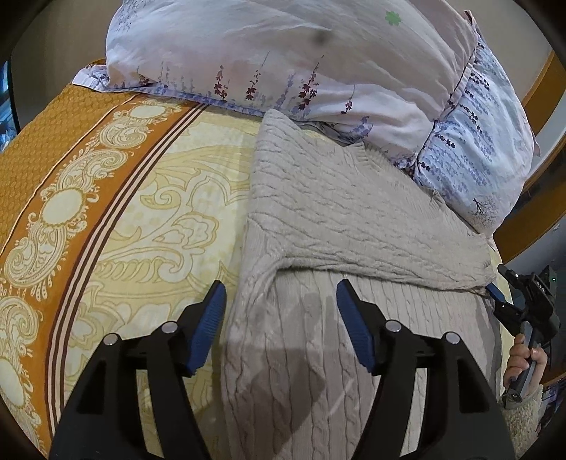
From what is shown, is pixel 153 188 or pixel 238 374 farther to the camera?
pixel 153 188

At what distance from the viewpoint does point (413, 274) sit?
174 mm

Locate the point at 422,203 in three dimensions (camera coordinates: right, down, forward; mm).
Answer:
(222, -43, 289)

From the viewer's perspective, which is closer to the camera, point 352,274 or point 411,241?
point 352,274

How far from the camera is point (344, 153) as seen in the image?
0.831 feet

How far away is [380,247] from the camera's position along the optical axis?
0.170 metres

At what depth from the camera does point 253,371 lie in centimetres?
9.6

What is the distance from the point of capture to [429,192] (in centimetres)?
31.4

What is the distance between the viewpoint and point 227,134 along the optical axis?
209 millimetres

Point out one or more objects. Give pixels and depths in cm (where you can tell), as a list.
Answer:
- floral pillow (283, 60): 17.8 cm
- grey cable-knit sweater (339, 219)

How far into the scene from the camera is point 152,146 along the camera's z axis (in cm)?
16.4

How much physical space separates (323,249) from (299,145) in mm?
106

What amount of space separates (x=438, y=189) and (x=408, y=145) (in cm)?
10.9

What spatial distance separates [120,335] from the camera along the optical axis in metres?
0.084

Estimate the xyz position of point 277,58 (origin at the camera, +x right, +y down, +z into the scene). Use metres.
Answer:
(-0.004, -0.181, 0.176)

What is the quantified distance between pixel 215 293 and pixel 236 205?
0.260 ft

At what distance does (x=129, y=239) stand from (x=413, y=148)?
0.368 metres

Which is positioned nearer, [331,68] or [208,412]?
[208,412]
